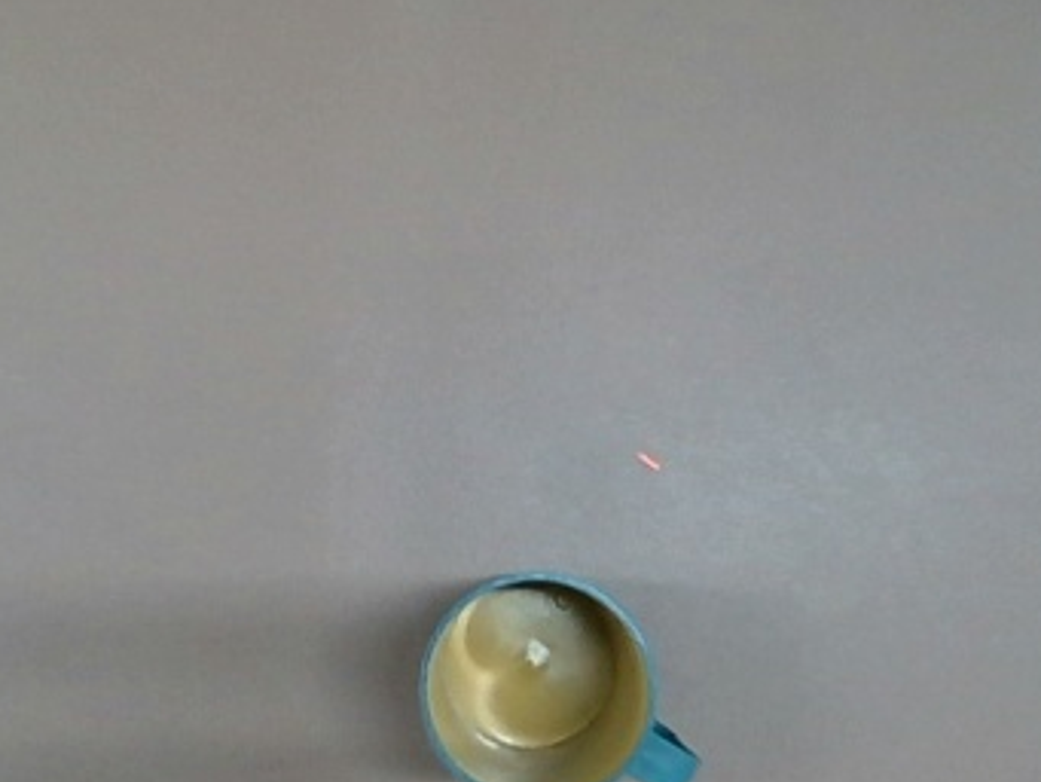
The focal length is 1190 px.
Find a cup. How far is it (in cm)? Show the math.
Location: (535, 676)
Edges: (423, 697), (655, 681)
Size in pixels = √((655 - 423)² + (697 - 681)²) = 233 px
Actual size ≈ 9.5 cm
Distance = focal length · actual size / size in pixels = 1190 · 9.5 / 233 = 48.5 cm
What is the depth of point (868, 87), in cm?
51.0
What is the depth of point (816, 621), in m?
0.499
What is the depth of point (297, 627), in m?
0.510
